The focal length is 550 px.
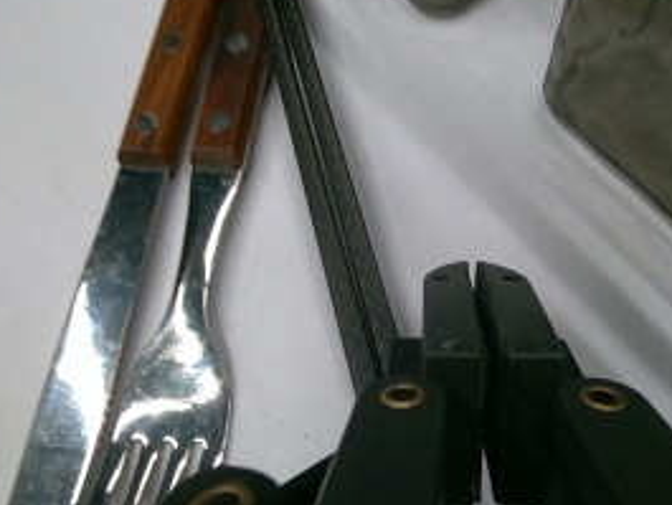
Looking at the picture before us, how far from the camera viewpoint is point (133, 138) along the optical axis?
14.7 cm

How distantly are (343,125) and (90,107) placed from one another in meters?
0.07

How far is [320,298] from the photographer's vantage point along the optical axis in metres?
0.13

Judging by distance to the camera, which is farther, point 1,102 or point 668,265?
point 1,102

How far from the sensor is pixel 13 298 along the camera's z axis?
14.1cm

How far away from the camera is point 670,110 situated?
102 mm

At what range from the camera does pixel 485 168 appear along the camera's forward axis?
135 millimetres

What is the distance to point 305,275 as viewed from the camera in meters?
0.13

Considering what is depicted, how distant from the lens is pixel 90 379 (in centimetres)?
12.6

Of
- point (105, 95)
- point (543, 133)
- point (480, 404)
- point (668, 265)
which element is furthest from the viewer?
point (105, 95)

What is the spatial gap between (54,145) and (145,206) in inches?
1.65

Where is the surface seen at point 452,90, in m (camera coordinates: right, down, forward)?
(0.032, -0.044, 0.148)

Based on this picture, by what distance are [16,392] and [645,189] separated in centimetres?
14.9

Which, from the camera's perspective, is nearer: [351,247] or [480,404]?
[480,404]

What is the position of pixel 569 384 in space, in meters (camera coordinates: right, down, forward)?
(0.029, 0.017, 0.065)

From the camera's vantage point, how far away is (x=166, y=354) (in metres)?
0.13

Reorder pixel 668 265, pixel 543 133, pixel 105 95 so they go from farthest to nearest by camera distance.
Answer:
1. pixel 105 95
2. pixel 543 133
3. pixel 668 265

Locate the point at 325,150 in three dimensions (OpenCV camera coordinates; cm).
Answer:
(-0.2, -2.5, 14.0)

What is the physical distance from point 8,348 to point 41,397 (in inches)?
0.71

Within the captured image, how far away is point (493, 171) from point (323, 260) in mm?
48

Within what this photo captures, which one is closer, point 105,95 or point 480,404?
point 480,404

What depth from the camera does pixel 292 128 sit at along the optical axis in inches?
5.76

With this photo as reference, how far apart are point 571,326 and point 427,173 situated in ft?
0.17
